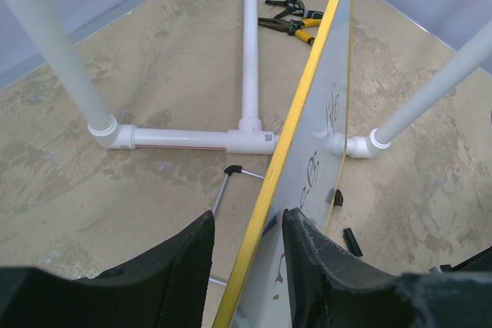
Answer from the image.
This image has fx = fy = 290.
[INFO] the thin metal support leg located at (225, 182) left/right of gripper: left
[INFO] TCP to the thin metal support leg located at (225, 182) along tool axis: 18 cm
